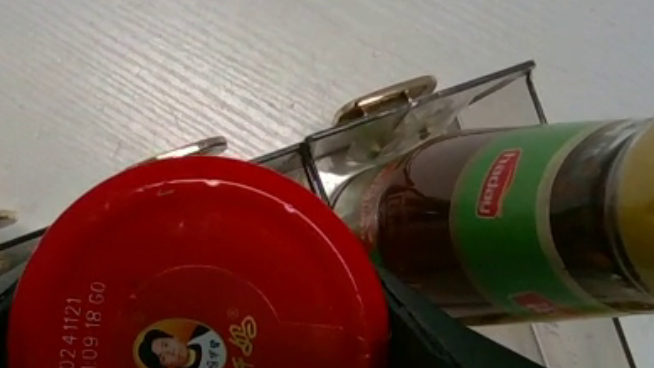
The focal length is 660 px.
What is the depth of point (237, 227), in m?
0.109
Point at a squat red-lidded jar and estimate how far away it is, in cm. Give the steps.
Position in the image: (197, 321)
Endpoints: (10, 348), (385, 348)
Apparent size = 385 - 10 = 375 px
Actual size ~ 6.3 cm
Distance = focal length * actual size / apparent size = 660 * 6.3 / 375 = 11.1 cm
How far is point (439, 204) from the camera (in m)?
0.148
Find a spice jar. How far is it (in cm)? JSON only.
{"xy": [609, 217], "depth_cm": 9.2}
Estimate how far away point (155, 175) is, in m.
0.111
